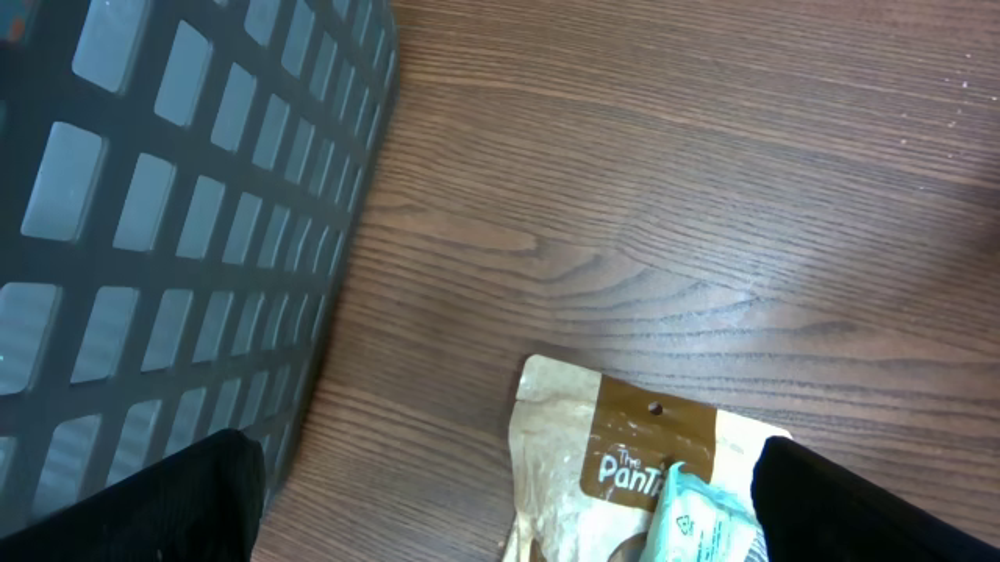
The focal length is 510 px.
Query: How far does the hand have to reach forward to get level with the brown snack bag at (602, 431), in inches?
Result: About 5.4 in.
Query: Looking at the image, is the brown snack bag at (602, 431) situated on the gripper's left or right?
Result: Right.
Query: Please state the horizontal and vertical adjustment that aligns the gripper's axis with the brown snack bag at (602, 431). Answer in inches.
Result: 2.1 in to the right / 4.7 in down.
